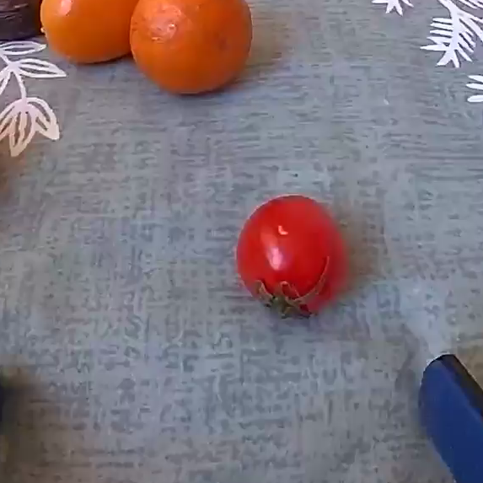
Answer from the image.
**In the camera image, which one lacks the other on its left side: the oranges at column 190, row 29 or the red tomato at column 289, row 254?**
The oranges.

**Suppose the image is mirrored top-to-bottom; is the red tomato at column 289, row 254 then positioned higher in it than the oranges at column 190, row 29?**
Yes.

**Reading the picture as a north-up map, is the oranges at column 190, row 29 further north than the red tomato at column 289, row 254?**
Yes.

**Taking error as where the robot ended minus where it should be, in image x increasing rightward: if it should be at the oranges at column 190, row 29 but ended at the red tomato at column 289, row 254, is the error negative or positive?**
Positive.

